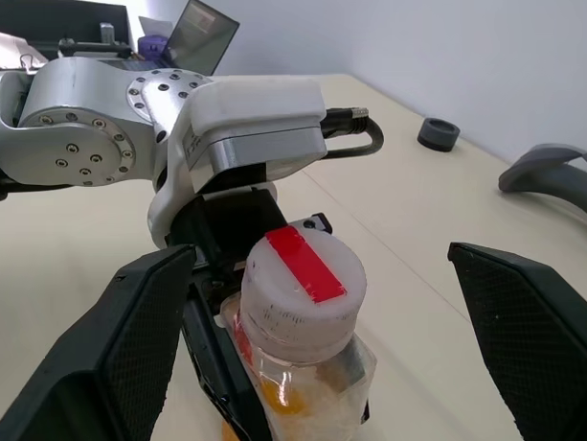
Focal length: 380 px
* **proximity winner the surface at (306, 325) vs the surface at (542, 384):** surface at (542, 384)
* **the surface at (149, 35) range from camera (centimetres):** 119.4
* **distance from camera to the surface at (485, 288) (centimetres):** 8.8
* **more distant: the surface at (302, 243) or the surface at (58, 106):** surface at (58, 106)
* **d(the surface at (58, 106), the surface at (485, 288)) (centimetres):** 20.2
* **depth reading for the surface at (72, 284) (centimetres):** 29.4
